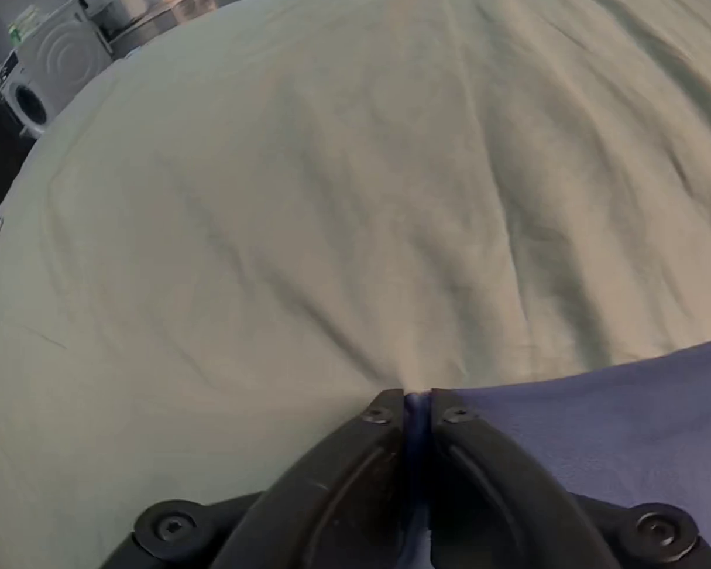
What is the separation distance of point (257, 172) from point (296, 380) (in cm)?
12.4

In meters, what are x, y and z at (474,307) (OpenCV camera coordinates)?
(0.048, 0.010, 0.130)

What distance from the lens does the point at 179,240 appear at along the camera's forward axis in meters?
0.185

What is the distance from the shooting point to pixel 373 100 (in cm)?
19.5

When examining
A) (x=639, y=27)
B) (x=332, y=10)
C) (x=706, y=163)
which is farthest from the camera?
(x=332, y=10)

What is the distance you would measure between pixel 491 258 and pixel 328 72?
0.199 m

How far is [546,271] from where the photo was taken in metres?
0.125

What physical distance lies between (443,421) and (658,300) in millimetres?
116

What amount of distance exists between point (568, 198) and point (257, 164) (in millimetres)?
178

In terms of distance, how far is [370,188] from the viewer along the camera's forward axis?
0.531 ft

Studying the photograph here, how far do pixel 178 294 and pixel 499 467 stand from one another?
16.8cm

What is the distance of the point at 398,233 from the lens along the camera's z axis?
146 millimetres

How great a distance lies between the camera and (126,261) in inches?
7.68

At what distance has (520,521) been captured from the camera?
0.161 feet

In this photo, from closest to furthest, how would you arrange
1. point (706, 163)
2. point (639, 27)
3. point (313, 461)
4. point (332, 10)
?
point (313, 461) → point (706, 163) → point (639, 27) → point (332, 10)

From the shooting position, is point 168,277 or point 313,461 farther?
point 168,277

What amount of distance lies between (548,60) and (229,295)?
0.860 ft

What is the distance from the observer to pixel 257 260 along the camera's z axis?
0.531 ft

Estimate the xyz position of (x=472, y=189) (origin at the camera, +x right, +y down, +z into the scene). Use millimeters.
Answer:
(55, -45, 146)

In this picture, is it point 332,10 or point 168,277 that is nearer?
point 168,277

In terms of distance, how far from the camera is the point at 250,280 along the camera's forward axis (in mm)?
158

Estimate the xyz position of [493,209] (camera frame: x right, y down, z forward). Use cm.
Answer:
(6.2, -3.3, 13.8)

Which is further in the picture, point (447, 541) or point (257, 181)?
point (257, 181)
